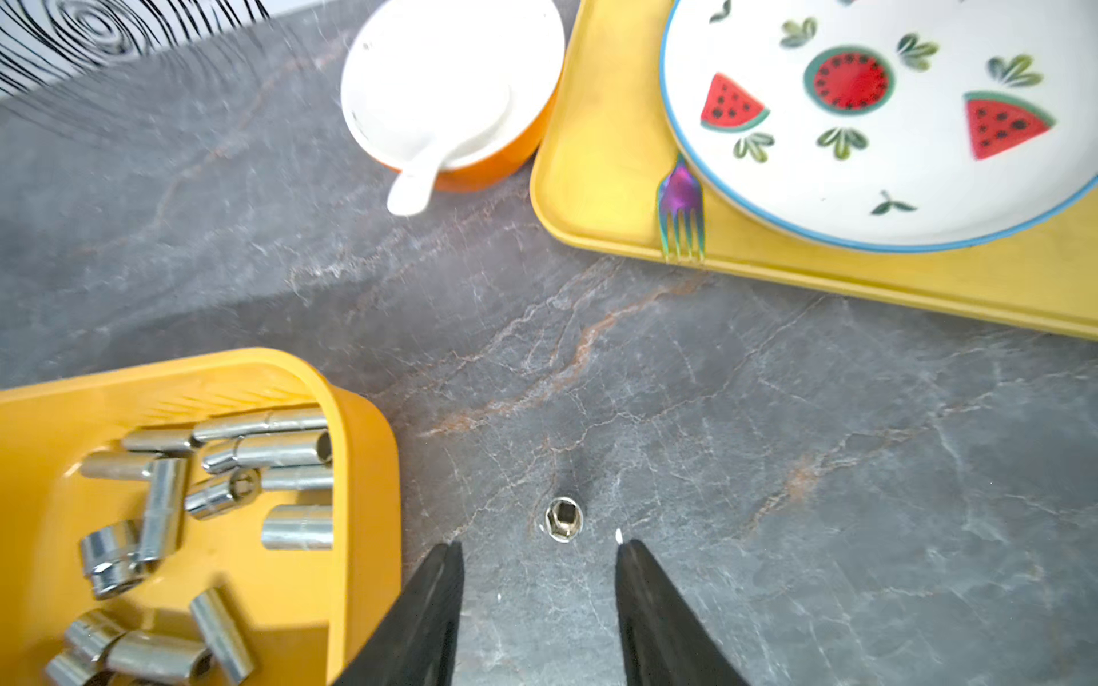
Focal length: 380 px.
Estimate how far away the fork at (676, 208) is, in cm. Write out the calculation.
Physical span: about 2.3 cm
Edges: (658, 209), (703, 207)
Apparent span = sqrt((703 - 658)^2 + (209 - 207)^2) = 45 px
Depth = focal length * physical span / apparent span = 380 * 2.3 / 45 = 19.4 cm
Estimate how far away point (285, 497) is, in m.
0.209
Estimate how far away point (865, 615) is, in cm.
15.7
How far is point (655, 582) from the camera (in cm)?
7.7
